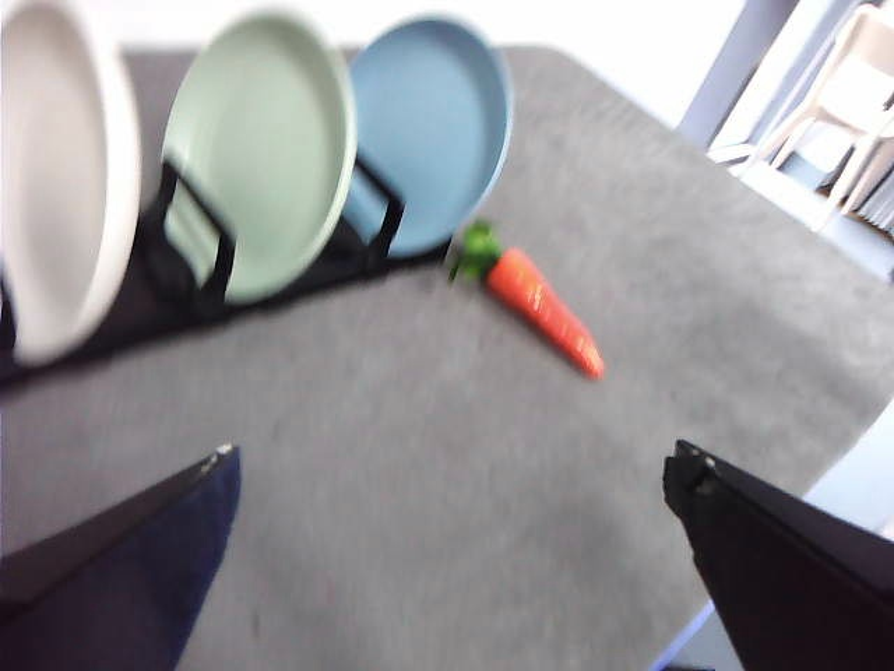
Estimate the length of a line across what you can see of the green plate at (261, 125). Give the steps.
Actual size ≈ 17.7 cm
Edges: (222, 35), (316, 253)
Apparent size = √((316 − 222)² + (253 − 35)²) = 237 px
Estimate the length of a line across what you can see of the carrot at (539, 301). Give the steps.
Actual size ≈ 14.8 cm
Edges: (464, 247), (593, 340)
Apparent size = √((593 − 464)² + (340 − 247)²) = 159 px
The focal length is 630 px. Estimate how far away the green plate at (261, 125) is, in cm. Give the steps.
Distance = focal length × actual size ÷ apparent size = 630 × 17.7 ÷ 237 = 47.1 cm
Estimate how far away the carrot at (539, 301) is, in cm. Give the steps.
Distance = focal length × actual size ÷ apparent size = 630 × 14.8 ÷ 159 = 58.6 cm
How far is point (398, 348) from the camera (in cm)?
51.0
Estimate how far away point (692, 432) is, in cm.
54.4
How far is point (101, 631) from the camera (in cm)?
8.7
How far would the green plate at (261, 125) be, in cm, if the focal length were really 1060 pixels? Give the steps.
Distance = focal length × actual size ÷ apparent size = 1060 × 17.7 ÷ 237 = 79.2 cm
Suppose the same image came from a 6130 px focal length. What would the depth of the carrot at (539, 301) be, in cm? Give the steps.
Distance = focal length × actual size ÷ apparent size = 6130 × 14.8 ÷ 159 = 570.6 cm
